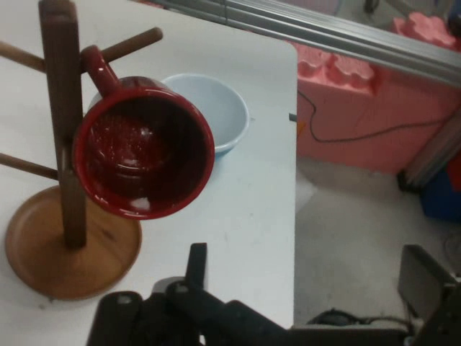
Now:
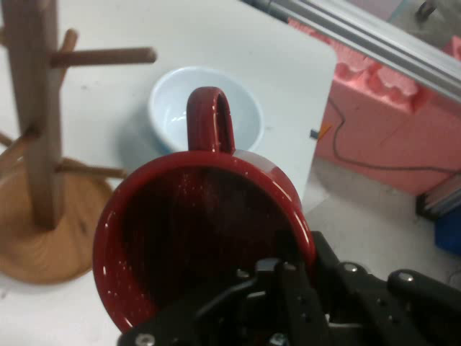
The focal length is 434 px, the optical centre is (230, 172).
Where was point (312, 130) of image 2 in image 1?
[290, 114]
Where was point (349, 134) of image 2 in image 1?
[322, 127]
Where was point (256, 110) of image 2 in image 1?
[238, 103]
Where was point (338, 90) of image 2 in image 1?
[304, 87]
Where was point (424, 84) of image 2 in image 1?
[379, 65]
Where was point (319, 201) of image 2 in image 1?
[309, 196]
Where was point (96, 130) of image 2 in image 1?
hidden
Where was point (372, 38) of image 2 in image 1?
[323, 33]
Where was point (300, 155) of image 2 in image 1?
[284, 138]
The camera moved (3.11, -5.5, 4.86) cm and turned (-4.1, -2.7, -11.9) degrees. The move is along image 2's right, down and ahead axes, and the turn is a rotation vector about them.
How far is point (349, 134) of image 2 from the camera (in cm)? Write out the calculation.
Match in image 1: (322, 127)
Lens distortion: small
Corrected for the turn = (322, 127) rotated by (4.1, 2.7, 11.9) degrees = (355, 117)
Disparity in y = 117 − 134 = -17 px
Pixels from centre = 117 − 172 = -55 px
Depth = (focal length × move down − pixels from centre × move ahead) ÷ disparity = (434 × (-5.5) − (-55) × 4.86) ÷ (-17) = (-2387 − (-267.3)) ÷ (-17) = -2119.7 ÷ (-17) = 124.7 cm
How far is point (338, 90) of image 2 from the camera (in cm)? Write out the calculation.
Match in image 1: (304, 87)
Lens distortion: small
Corrected for the turn = (304, 87) rotated by (4.1, 2.7, 11.9) degrees = (346, 73)
Disparity in y = 73 − 90 = -17 px
Pixels from centre = 73 − 172 = -99 px
Depth = (focal length × move down − pixels from centre × move ahead) ÷ disparity = (434 × (-5.5) − (-99) × 4.86) ÷ (-17) = (-2387 − (-481.14)) ÷ (-17) = -1905.86 ÷ (-17) = 112.1 cm
